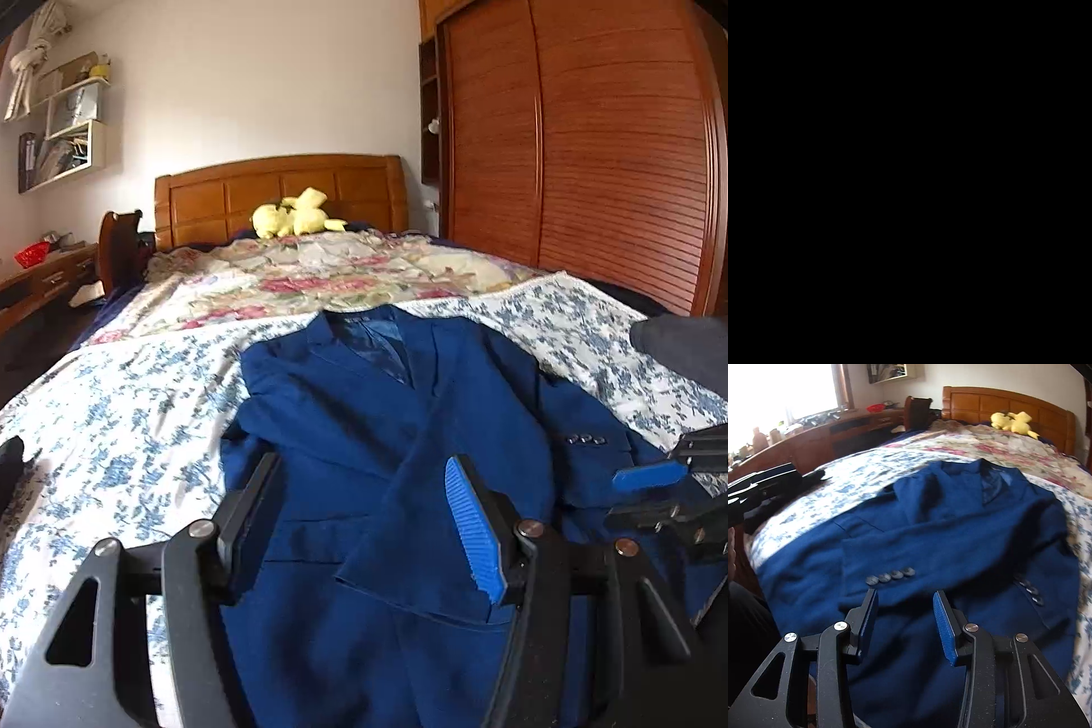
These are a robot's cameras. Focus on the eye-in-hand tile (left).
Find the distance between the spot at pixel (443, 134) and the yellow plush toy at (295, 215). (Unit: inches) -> 35.0 in.
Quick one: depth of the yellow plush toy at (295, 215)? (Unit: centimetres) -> 161.3 cm.
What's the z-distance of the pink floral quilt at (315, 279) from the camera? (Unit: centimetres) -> 109.6 cm.
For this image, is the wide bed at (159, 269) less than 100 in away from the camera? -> Yes.
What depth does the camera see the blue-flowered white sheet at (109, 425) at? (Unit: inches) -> 15.1 in.
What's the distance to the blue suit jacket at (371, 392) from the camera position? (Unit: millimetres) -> 435 mm.
